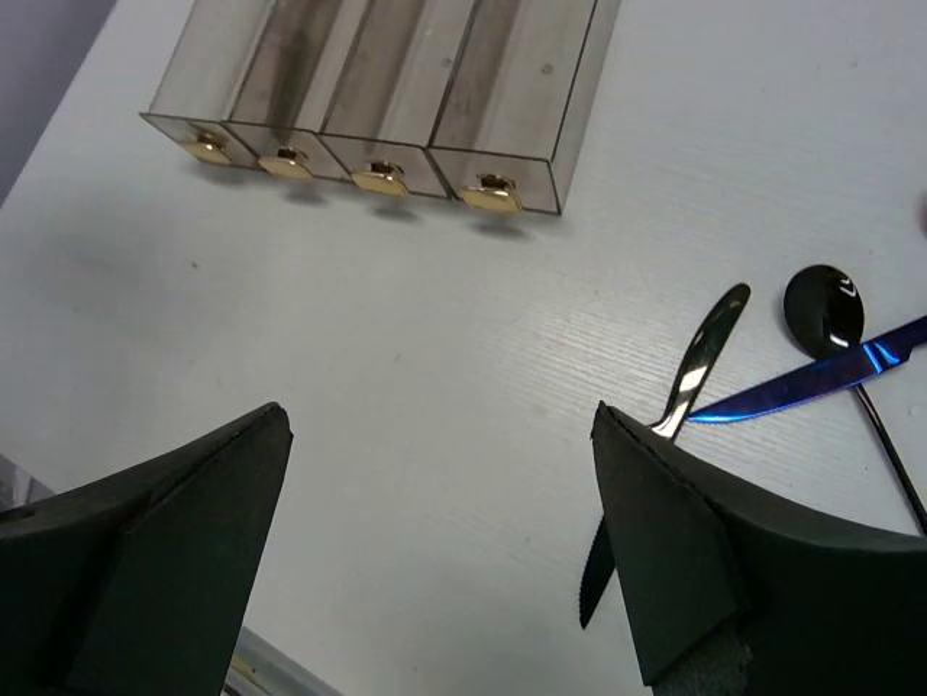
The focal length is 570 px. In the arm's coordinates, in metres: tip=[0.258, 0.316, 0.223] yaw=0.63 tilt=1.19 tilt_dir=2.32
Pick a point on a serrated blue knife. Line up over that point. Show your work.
Serrated blue knife: pixel (877, 355)
Going straight down, the gripper lands at: (552, 480)
Gap right in the image ≈ 0.179 m
Gap up in the image ≈ 0.062 m
Image right, in the arm's axes = (cos(yaw), sin(yaw)) = (cos(0.63), sin(0.63)) = (0.808, 0.589)
Image up, in the arm's axes = (-sin(yaw), cos(yaw)) = (-0.589, 0.808)
Move = gap right × image right + gap up × image up = 0.179 × (0.808, 0.589) + 0.062 × (-0.589, 0.808) = (0.108, 0.156) m
Goal = tip + move = (0.258, 0.316) + (0.108, 0.156) = (0.366, 0.472) m
Length of the move = √(0.108² + 0.156²) = 0.190 m
Lined up before moving (within 0.02 m)? 0.190 ≥ 0.02, so no
